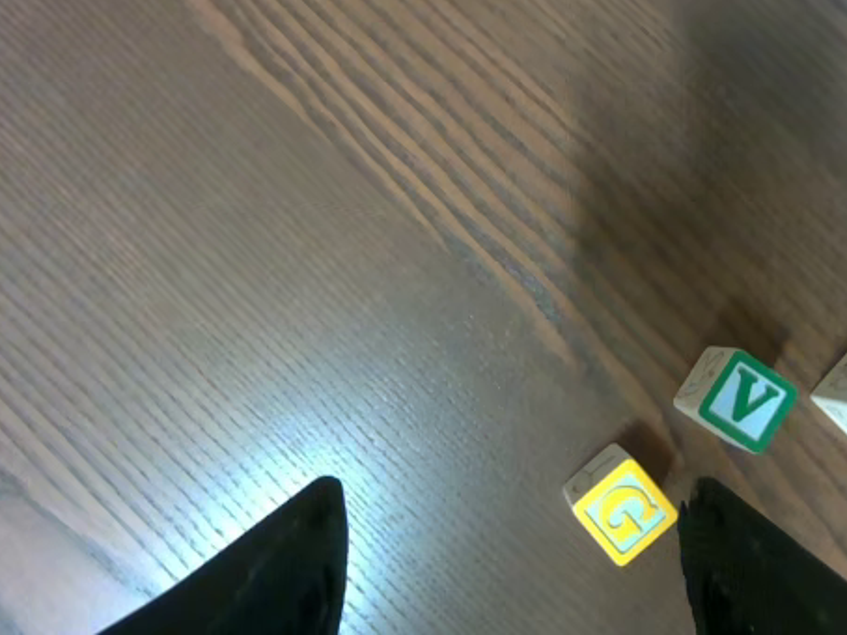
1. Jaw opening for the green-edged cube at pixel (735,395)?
~3.7 cm.
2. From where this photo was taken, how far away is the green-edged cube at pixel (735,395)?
~22.9 cm.
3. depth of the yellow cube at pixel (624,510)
~22.6 cm.
